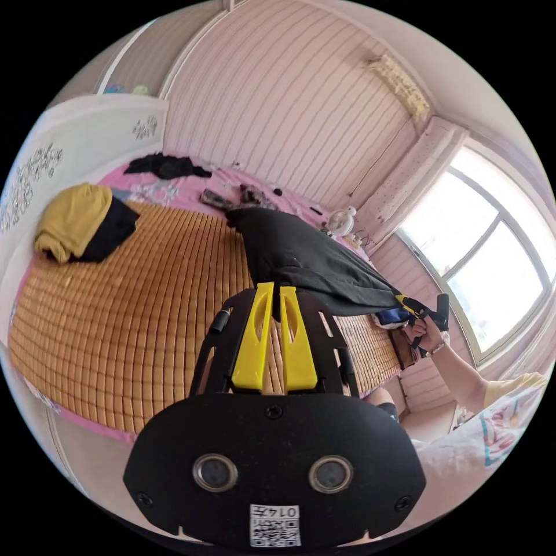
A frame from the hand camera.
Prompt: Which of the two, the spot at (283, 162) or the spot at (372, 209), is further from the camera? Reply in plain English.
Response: The spot at (372, 209) is the more distant one.

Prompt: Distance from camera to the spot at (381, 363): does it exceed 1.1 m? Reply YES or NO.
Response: NO

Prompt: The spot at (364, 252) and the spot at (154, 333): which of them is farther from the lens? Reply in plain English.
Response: The spot at (364, 252) is farther.

